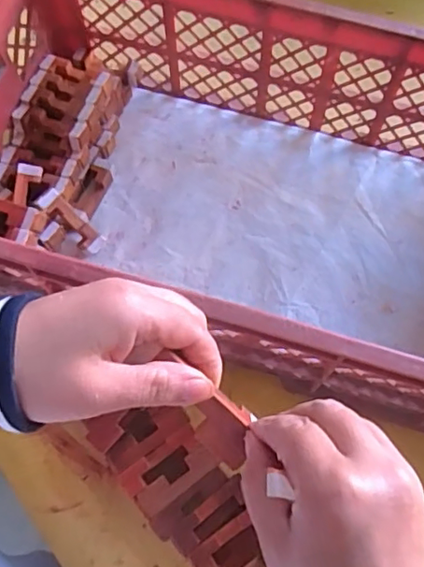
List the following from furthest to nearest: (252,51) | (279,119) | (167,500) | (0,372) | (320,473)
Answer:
1. (279,119)
2. (252,51)
3. (167,500)
4. (0,372)
5. (320,473)

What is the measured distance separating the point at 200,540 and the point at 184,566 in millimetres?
41

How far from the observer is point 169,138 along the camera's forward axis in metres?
0.654

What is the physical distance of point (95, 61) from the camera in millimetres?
664

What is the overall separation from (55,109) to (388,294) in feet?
1.340

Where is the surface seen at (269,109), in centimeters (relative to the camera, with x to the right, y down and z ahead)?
(7.0, -20.9, 64.8)

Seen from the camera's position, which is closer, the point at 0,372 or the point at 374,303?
the point at 0,372

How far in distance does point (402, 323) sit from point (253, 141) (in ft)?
0.883

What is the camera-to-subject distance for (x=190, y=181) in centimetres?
63.7

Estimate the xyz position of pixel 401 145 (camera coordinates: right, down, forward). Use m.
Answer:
(0.224, -0.163, 0.633)

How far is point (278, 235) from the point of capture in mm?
609

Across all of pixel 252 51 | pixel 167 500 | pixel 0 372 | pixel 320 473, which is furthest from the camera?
pixel 252 51

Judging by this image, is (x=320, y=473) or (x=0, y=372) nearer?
(x=320, y=473)

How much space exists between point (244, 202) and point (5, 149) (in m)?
0.261

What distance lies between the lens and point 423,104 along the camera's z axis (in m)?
0.565

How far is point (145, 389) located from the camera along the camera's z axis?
25.7 cm

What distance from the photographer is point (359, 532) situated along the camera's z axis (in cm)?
19.6

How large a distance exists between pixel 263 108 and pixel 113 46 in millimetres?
187

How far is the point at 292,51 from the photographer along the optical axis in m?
0.559

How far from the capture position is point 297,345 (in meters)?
0.404

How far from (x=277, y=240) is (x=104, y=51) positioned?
0.993 ft

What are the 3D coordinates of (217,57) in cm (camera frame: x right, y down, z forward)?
(0.7, -25.0, 60.3)

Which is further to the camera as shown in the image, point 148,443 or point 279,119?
point 279,119
